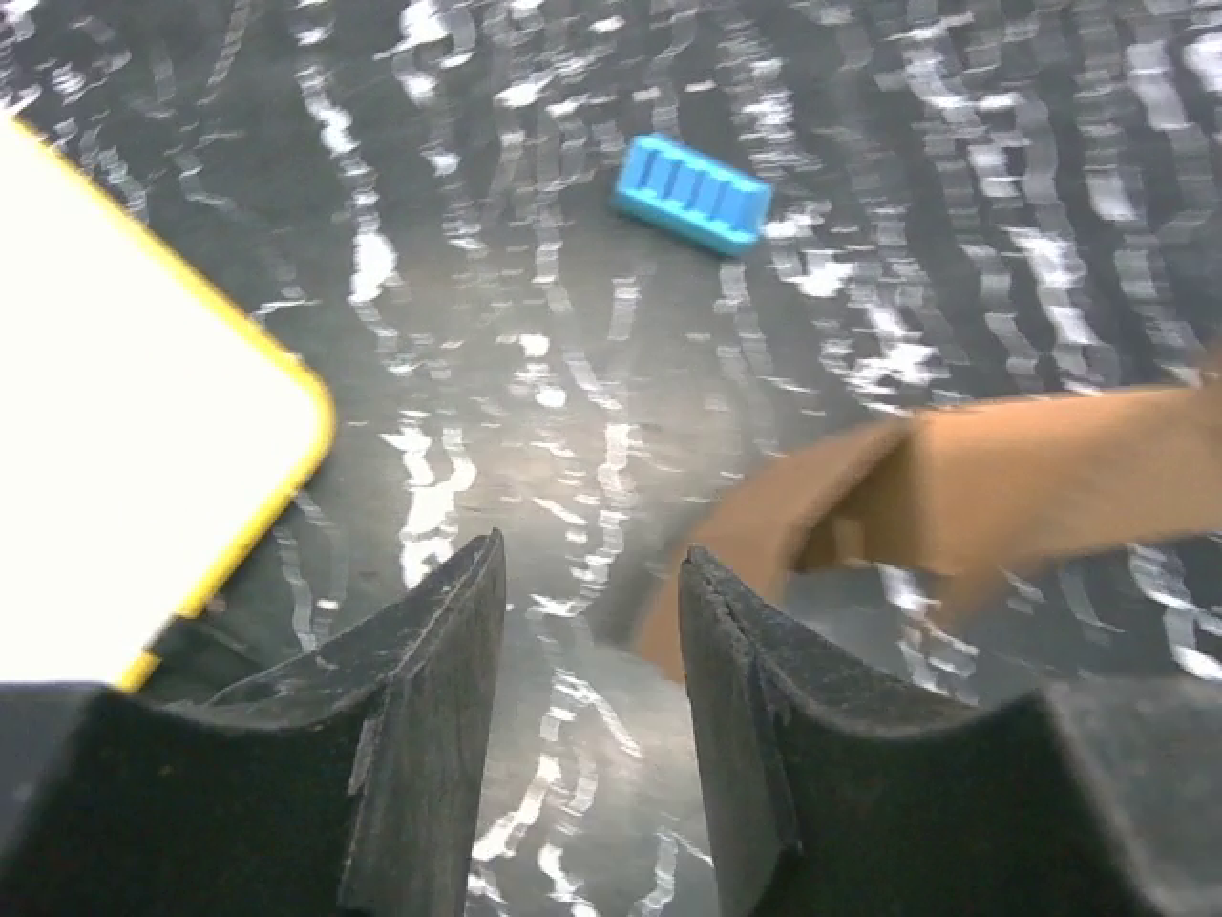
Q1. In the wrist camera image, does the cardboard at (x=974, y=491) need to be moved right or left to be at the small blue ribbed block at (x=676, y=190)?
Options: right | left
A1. left

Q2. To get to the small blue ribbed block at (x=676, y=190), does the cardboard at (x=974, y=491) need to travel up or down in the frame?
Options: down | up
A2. up

